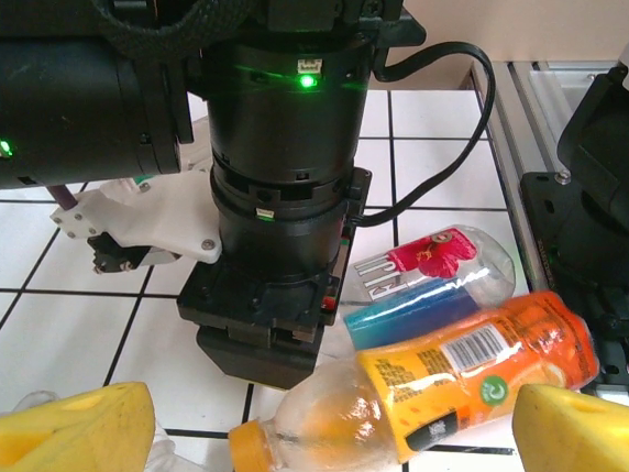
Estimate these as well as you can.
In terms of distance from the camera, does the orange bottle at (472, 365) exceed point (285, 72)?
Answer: yep
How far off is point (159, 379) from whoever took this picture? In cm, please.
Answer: 29.6
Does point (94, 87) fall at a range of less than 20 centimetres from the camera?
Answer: yep
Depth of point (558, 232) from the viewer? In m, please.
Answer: 0.340
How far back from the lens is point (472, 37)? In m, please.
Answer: 0.522
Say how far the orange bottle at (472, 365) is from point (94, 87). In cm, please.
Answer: 20.8
